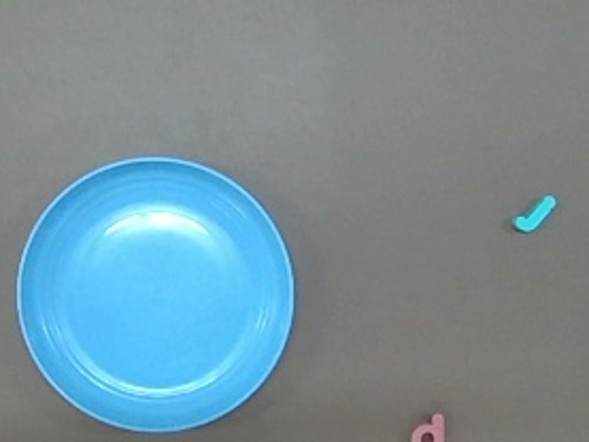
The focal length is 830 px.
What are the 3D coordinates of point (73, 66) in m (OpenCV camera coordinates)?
(-0.159, -0.110, 0.595)

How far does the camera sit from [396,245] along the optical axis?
625 mm

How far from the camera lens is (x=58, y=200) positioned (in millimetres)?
571

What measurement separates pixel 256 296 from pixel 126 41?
8.07 inches

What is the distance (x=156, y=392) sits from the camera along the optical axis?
59.5cm

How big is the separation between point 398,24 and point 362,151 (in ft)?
0.304

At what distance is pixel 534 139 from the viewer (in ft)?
2.088

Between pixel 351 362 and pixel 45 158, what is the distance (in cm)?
27.2

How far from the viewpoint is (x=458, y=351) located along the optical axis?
0.631m

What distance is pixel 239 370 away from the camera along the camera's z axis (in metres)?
0.597

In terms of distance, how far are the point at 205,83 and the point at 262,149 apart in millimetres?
63

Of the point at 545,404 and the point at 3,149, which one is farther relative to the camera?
the point at 545,404

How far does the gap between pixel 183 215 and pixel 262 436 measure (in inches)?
6.97

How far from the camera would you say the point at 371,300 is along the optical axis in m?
0.623

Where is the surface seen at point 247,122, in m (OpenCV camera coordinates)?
(-0.035, -0.070, 0.611)

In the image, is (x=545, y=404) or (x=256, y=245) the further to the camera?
(x=545, y=404)

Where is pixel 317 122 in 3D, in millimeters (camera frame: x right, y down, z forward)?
(15, -70, 617)

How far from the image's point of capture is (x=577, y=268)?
64.1 cm

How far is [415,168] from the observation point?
0.626 meters

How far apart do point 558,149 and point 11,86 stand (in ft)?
1.311
